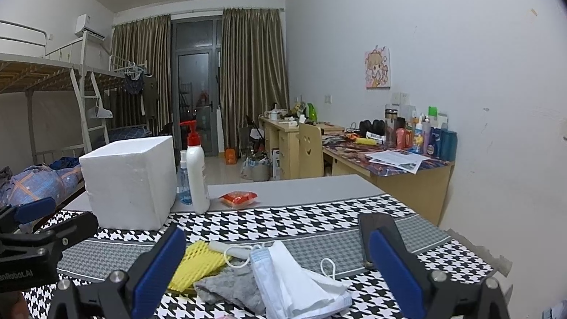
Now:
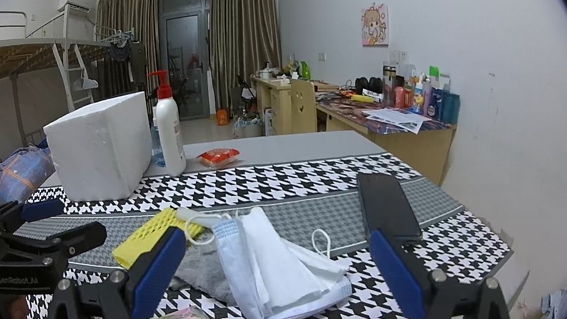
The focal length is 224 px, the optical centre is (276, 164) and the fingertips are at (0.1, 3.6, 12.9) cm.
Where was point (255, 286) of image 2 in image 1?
[281, 294]
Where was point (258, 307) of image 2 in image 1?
[284, 310]
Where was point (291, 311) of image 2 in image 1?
[307, 314]
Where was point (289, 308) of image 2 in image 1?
[305, 312]
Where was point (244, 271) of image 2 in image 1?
[273, 284]
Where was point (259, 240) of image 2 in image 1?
[281, 264]
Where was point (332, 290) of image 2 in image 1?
[336, 300]
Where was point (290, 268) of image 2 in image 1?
[305, 283]
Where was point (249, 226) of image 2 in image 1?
[273, 254]
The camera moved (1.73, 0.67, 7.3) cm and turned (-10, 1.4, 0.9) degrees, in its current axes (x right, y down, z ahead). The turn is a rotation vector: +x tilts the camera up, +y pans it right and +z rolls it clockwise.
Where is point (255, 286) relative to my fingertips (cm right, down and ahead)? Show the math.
Same point in image 1: (281, 294)
Lens distortion: too large to triangulate
Depth by eye ≈ 14.4 cm
Right of the camera ≈ -1.6 cm
Down from the camera ≈ 8.8 cm
Offset = (right, down, depth) − fingertips = (-1.6, 8.8, 14.4) − (0.1, 3.6, 12.9) = (-1.7, 5.2, 1.5) cm
Would the fingertips close on that exact spot? no
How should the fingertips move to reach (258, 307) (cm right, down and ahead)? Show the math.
Same point in image 1: (284, 310)
Lens distortion: too large to triangulate
Depth by eye ≈ 13.5 cm
Right of the camera ≈ -1.3 cm
Down from the camera ≈ 10.2 cm
Offset = (right, down, depth) − fingertips = (-1.3, 10.2, 13.5) − (0.1, 3.6, 12.9) = (-1.4, 6.6, 0.6) cm
Would the fingertips close on that exact spot? no
